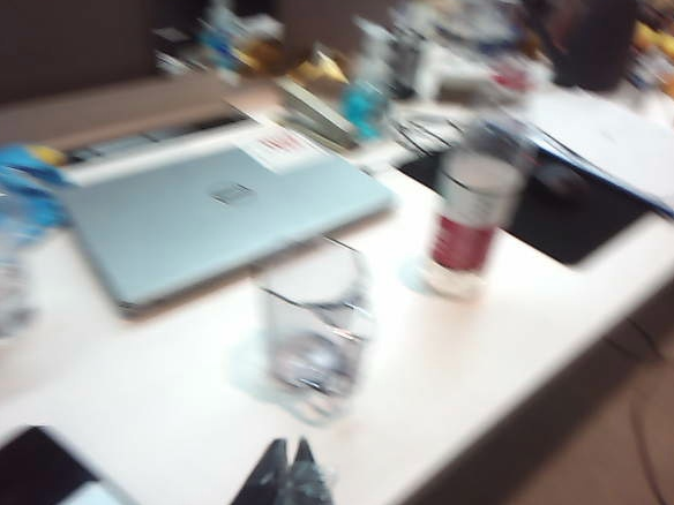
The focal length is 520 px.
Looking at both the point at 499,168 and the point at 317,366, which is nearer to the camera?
the point at 317,366

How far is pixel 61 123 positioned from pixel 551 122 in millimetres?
716

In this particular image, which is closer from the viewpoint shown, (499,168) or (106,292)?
(499,168)

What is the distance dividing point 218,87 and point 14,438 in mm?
612

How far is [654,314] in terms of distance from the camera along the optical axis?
1601 millimetres

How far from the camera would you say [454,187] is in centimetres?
44.4

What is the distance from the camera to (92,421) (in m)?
0.383

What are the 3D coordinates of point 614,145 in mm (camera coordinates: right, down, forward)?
(412, -158, 778)

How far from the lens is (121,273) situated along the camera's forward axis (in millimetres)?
478

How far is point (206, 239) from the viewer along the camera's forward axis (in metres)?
0.526

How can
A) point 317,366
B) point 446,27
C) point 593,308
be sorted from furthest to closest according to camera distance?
point 446,27, point 593,308, point 317,366

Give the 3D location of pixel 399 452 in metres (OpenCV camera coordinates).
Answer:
(0.045, 0.143, 0.376)

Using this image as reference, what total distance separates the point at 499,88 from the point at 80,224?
418 mm

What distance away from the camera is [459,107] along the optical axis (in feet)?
2.913

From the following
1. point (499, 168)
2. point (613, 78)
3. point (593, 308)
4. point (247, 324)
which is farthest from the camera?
point (613, 78)

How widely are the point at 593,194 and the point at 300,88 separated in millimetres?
431

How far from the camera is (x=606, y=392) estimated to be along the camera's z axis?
53.39 inches

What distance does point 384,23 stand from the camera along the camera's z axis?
1.029 metres

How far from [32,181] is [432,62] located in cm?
78.6

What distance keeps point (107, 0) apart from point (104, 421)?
57.4 centimetres

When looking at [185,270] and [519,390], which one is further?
[185,270]

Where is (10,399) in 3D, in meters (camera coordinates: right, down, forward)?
(-0.242, 0.109, 0.394)

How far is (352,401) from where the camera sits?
408 mm
